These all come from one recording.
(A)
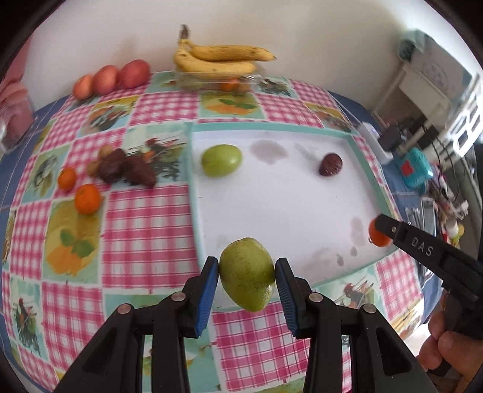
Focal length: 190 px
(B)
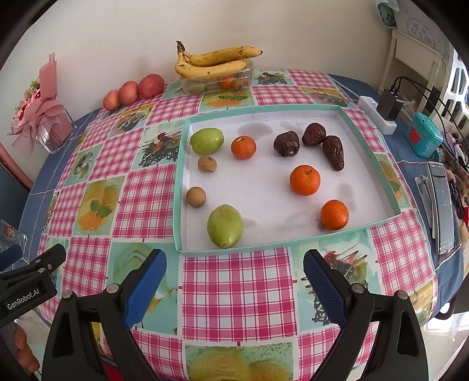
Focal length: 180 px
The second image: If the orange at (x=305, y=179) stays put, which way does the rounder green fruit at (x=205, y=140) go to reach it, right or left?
right
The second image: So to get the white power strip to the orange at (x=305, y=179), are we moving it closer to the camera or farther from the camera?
closer
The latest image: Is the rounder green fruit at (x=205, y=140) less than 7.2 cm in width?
yep
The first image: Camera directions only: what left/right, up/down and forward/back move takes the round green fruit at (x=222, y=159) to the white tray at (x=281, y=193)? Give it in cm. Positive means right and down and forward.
[7.3, 3.5, 3.4]
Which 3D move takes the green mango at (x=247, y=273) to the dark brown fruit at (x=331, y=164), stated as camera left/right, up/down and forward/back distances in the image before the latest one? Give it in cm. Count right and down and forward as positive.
[12.6, -10.8, 14.0]
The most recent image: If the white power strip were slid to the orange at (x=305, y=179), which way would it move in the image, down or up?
down
